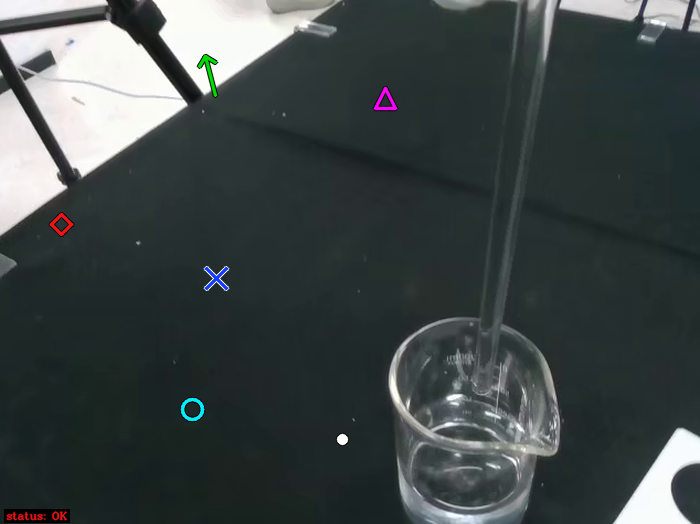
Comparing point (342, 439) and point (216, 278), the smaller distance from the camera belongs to point (342, 439).
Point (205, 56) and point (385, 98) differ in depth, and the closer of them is point (385, 98).
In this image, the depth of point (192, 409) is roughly 400 mm.
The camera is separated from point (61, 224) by 539 mm.
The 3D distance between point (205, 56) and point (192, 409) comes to 2068 mm.
